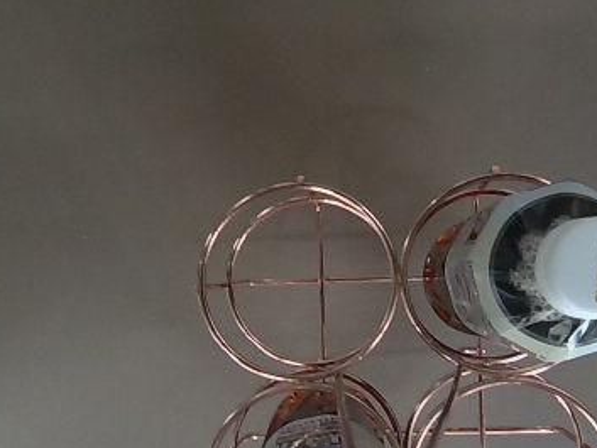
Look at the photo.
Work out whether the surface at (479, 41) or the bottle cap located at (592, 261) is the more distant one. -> The surface at (479, 41)
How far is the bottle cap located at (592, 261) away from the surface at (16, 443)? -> Around 40.5 cm
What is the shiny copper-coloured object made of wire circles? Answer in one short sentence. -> It is a wire rack with round holders.
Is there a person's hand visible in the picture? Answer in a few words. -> No, no hand is visible.
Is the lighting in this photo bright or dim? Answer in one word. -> Dim
